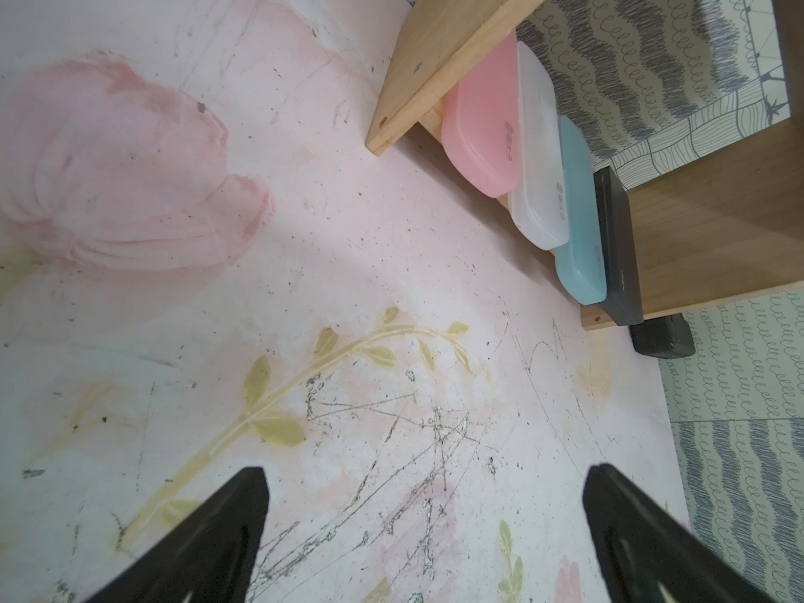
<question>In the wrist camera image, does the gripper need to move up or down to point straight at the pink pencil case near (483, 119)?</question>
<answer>Up</answer>
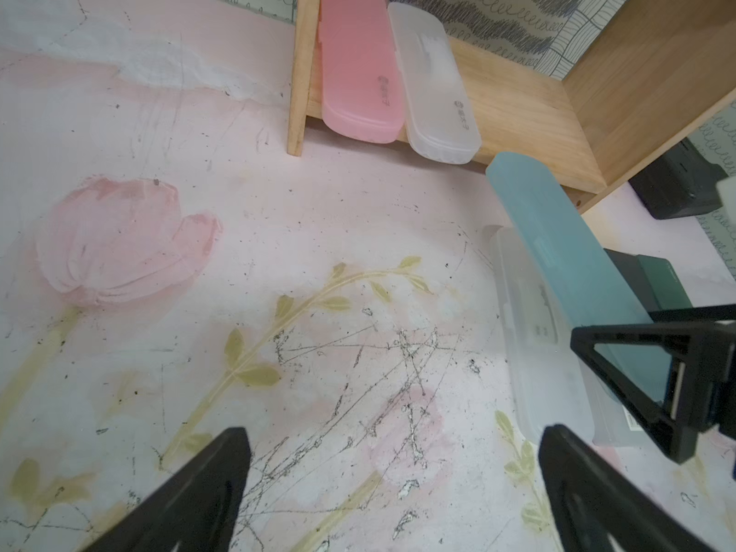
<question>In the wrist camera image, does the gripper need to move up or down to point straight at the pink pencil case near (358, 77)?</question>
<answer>Up</answer>
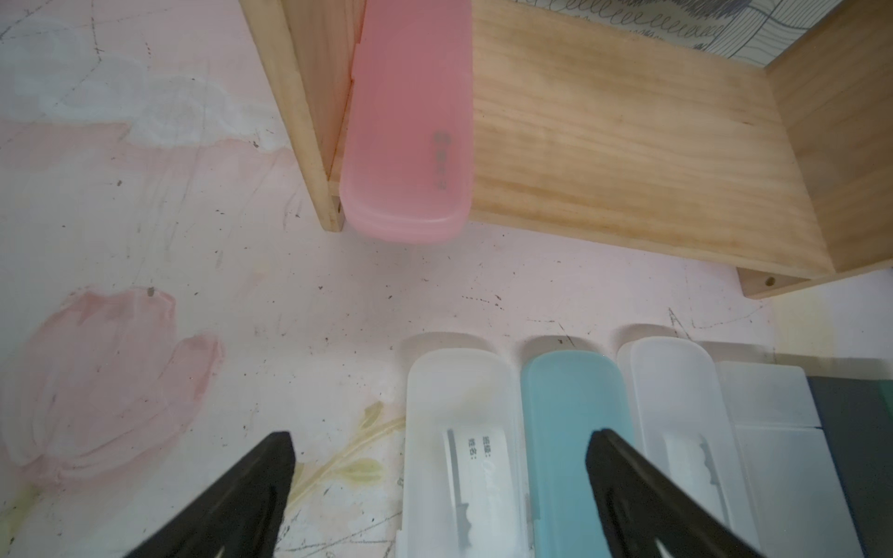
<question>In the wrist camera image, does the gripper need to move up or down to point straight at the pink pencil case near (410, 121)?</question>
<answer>Up</answer>
